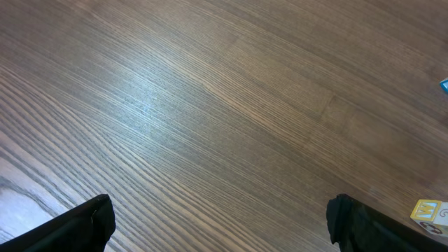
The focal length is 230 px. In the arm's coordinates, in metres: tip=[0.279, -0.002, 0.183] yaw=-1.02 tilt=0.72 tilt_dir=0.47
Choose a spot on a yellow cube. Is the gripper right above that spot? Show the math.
Yellow cube: pixel (430, 213)
Where the gripper would land: (211, 194)
Gap right in the picture ~ 0.265 m
Gap up in the picture ~ -0.020 m
Picture right, in the arm's axes = (cos(yaw), sin(yaw)) = (cos(-1.02), sin(-1.02)) = (0.523, -0.852)
Picture up, in the arm's axes = (-sin(yaw), cos(yaw)) = (0.852, 0.523)
Move = gap right * picture right + gap up * picture up = 0.265 * (0.523, -0.852) + (-0.020) * (0.852, 0.523) = (0.122, -0.236) m
New position = tip + move = (0.279, -0.002) + (0.122, -0.236) = (0.401, -0.238) m
Distance to move = sqrt(0.122**2 + (-0.236)**2) = 0.266 m
Lined up (within 0.02 m)? 0.266 >= 0.02, so no
